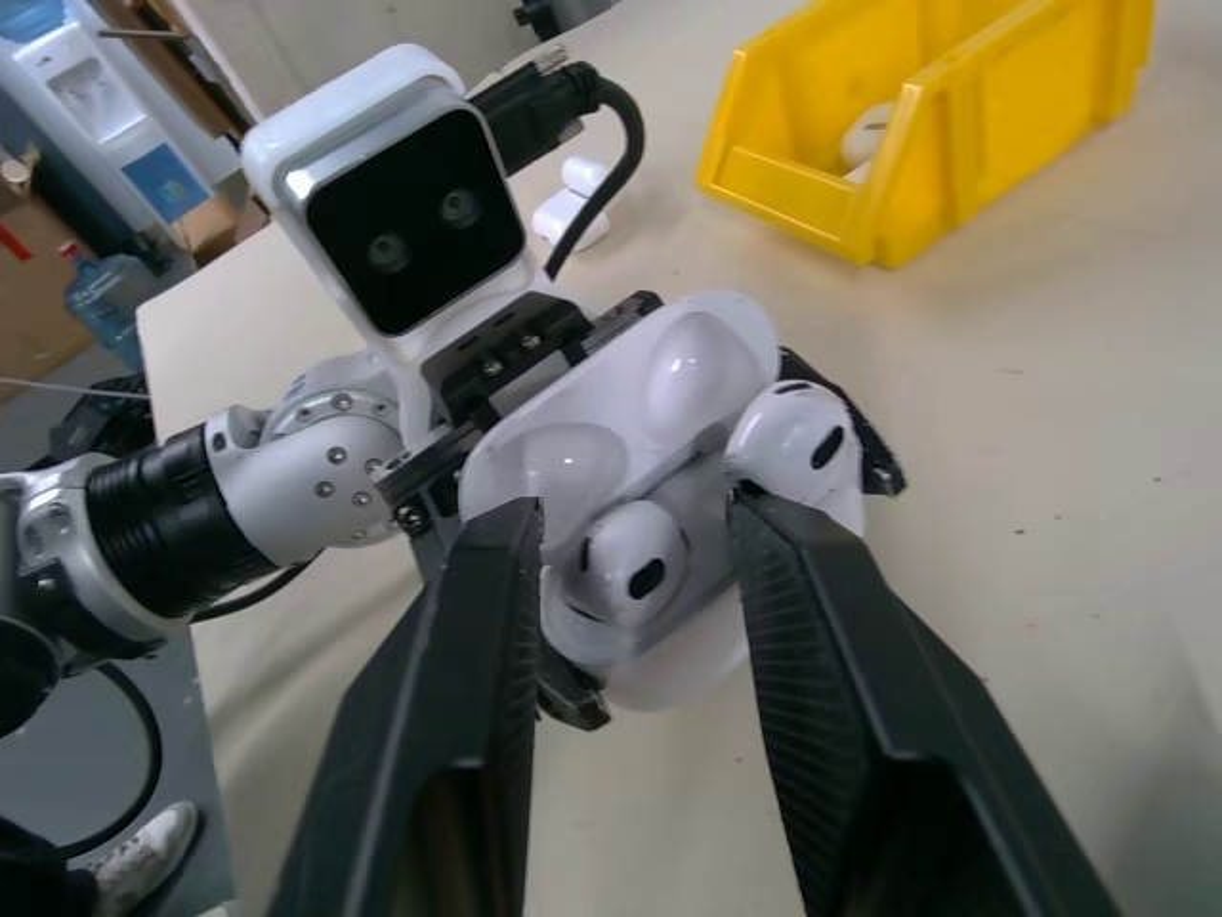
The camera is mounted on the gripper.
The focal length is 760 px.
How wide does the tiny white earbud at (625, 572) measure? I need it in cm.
1.6
